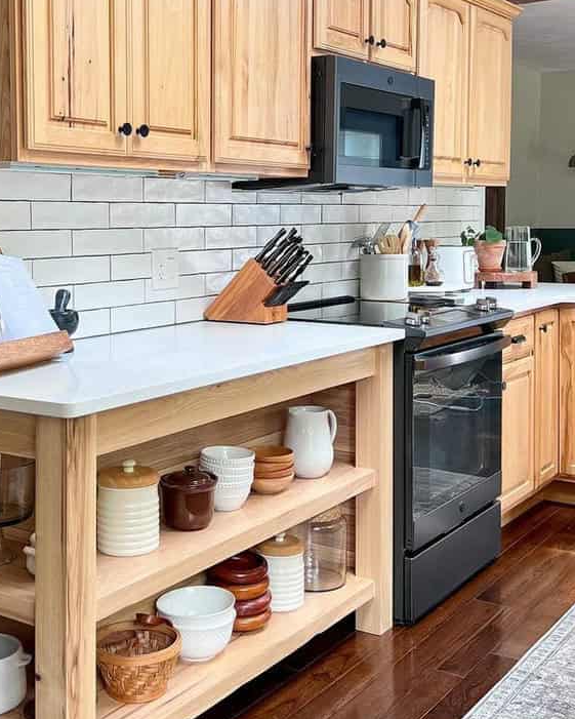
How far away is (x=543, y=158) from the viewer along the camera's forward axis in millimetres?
9034

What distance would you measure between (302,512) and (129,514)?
0.64m

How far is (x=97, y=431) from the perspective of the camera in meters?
2.05

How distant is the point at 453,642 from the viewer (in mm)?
3133

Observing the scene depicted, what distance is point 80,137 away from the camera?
240cm

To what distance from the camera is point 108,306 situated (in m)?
3.00

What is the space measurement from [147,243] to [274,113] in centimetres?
55

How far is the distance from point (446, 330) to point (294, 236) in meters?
0.60

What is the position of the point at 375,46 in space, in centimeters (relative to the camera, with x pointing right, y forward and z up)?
(31, 366, 111)

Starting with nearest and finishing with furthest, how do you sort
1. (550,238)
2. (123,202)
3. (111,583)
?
(111,583) < (123,202) < (550,238)

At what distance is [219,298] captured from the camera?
11.1 ft

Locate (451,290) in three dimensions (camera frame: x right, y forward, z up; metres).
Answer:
(0.71, 4.59, 0.30)

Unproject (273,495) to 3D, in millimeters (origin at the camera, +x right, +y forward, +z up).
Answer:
(-41, 2877, -371)

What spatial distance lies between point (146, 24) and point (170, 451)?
3.74 feet

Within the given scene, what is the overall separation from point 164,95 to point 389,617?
1.68m

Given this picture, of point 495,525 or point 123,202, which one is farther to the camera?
point 495,525

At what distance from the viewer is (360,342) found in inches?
115

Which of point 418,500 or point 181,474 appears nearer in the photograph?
point 181,474

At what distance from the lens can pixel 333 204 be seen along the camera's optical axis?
416cm

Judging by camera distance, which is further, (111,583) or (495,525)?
(495,525)

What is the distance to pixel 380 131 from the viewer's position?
3667 mm

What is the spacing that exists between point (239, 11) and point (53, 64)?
814 millimetres

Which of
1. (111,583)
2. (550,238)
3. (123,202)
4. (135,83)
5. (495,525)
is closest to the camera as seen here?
(111,583)
